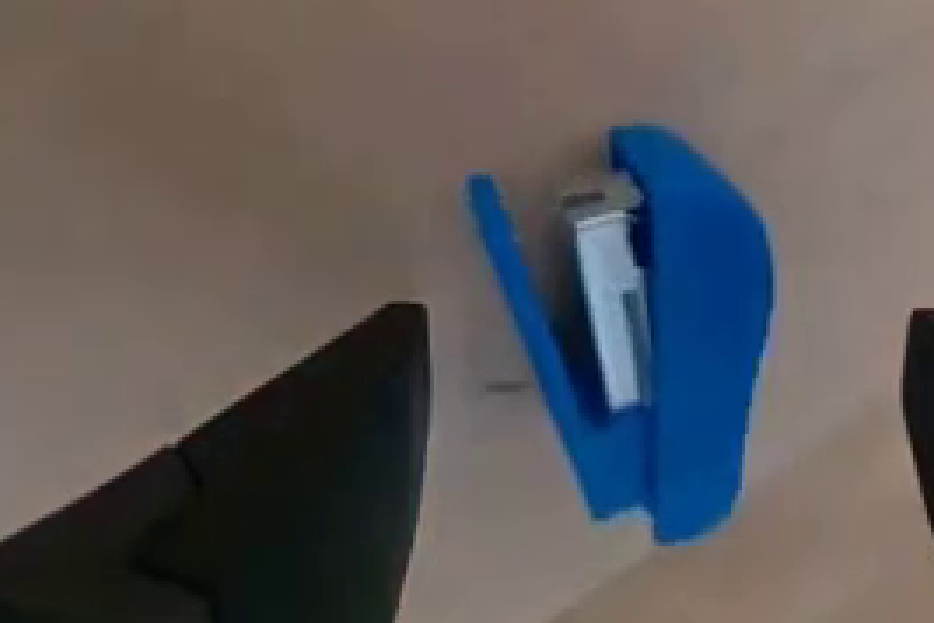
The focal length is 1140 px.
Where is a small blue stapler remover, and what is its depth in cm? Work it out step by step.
Position in the image: (652, 376)
Endpoints: (602, 177), (727, 511)
Span in the image = √((727 - 602)² + (511 - 177)²) = 357 px
True span ≈ 3.6 cm
Distance from the camera = focal length × true span / span in the image = 1140 × 3.6 / 357 = 11.5 cm
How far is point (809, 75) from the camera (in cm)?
11.5
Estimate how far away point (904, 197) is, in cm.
12.3
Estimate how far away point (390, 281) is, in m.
0.111
